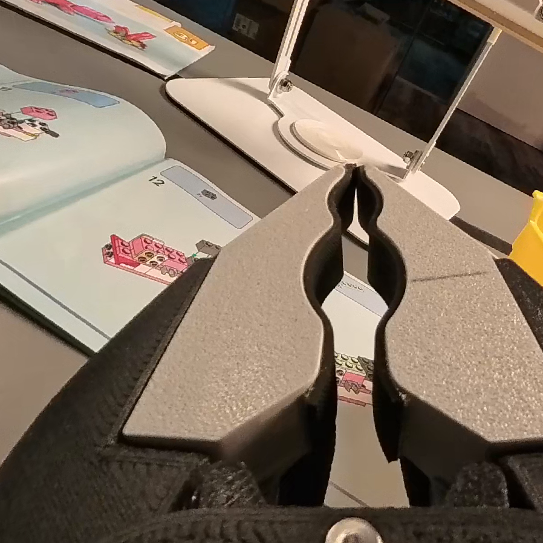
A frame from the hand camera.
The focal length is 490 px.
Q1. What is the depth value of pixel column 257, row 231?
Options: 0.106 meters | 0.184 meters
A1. 0.106 meters

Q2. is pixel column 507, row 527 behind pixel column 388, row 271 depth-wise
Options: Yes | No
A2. No

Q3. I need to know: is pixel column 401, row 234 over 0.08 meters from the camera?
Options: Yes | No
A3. Yes

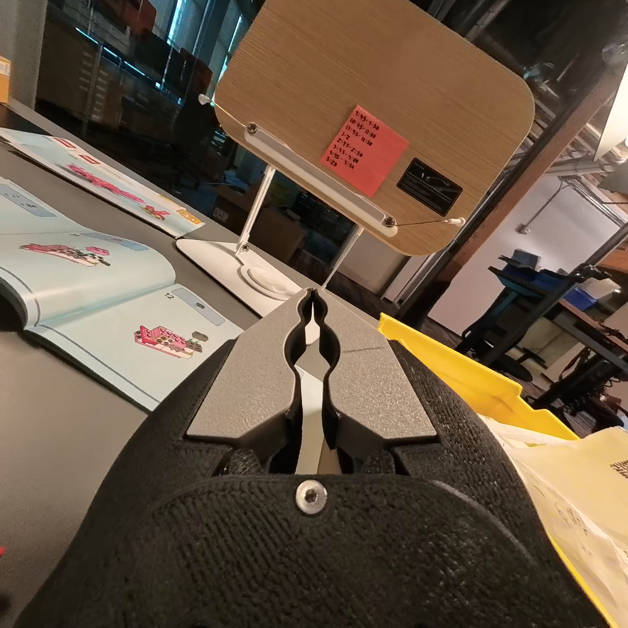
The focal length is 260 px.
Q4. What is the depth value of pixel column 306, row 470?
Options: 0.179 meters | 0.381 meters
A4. 0.179 meters

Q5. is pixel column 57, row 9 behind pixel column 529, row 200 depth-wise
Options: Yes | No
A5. No

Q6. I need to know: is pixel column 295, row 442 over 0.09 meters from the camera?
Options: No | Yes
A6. Yes

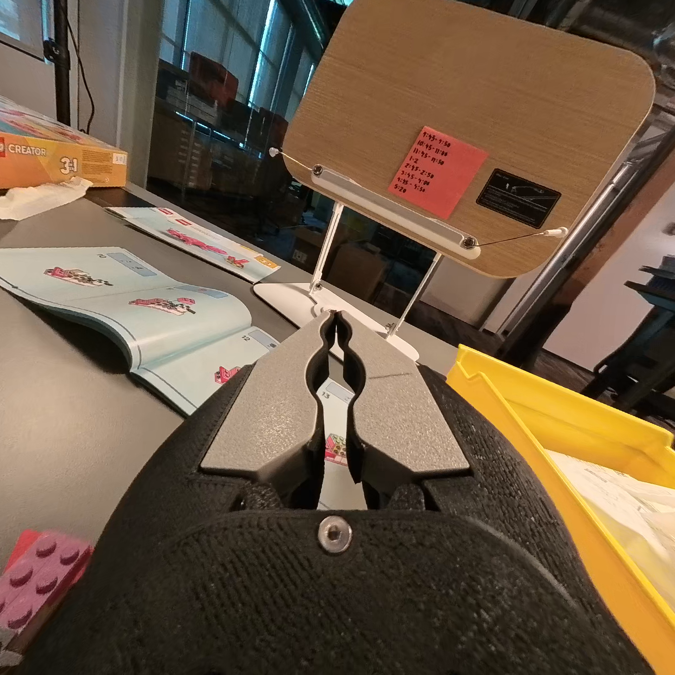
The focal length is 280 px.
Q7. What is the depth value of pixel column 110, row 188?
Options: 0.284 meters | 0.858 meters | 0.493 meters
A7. 0.493 meters

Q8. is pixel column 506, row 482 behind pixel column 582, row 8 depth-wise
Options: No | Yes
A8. No

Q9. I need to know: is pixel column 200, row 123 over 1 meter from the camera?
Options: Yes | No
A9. Yes

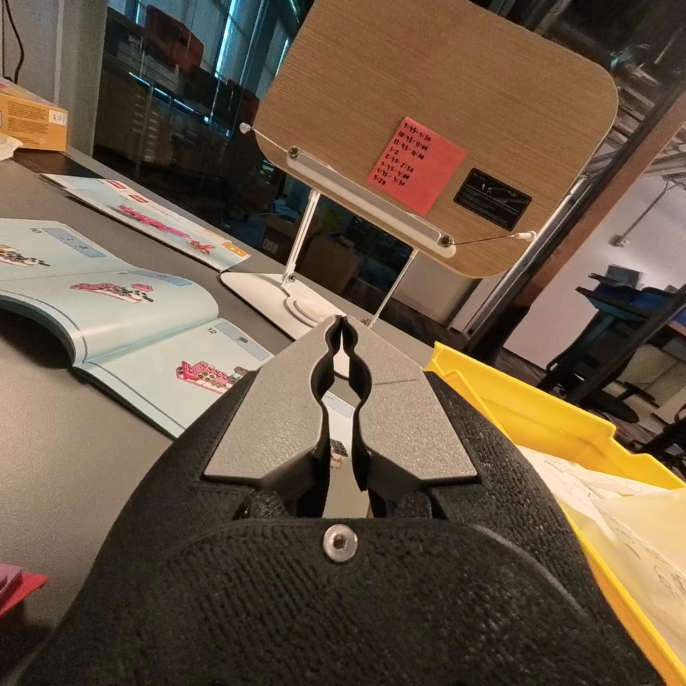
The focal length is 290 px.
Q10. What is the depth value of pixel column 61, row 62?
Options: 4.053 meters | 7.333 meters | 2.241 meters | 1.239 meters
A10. 2.241 meters

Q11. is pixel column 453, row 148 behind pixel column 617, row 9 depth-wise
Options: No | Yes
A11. No

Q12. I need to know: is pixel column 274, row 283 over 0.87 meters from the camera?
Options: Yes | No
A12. No

